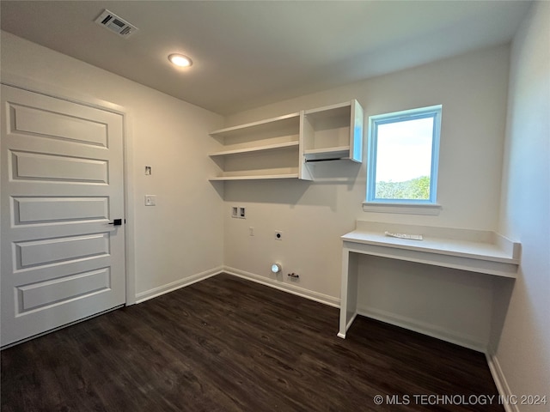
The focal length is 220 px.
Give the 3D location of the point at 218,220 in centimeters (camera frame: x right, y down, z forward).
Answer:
(-88, 22, 346)

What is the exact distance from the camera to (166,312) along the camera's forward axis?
2.32 meters

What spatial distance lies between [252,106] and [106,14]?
69.3 inches

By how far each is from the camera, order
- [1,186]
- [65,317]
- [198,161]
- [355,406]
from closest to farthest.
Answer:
[355,406] < [1,186] < [65,317] < [198,161]

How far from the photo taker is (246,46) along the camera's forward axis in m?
1.78

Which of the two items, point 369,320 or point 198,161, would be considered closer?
point 369,320

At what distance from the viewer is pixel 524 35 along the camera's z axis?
142 centimetres

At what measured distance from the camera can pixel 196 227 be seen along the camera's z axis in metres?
3.12

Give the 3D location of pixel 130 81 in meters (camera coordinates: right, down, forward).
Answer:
(-1.56, -1.34, 2.38)

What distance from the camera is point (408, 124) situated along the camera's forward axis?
2162 millimetres

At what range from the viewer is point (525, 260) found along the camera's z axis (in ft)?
4.12

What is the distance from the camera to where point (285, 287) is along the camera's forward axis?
2.88 meters

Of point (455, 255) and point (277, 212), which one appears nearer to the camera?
point (455, 255)

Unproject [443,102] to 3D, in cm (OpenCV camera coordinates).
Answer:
(146, -90, 192)

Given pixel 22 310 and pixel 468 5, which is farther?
pixel 22 310

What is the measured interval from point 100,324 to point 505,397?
10.3ft

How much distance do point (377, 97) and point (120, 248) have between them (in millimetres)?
3092

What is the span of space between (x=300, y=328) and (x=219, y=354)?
0.76 m

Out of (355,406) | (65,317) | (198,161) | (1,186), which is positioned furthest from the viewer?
(198,161)

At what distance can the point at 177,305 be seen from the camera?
2.45 m

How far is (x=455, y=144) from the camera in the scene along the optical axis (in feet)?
6.18

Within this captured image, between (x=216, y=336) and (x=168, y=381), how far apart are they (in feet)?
1.67

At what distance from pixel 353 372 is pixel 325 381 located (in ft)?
0.76
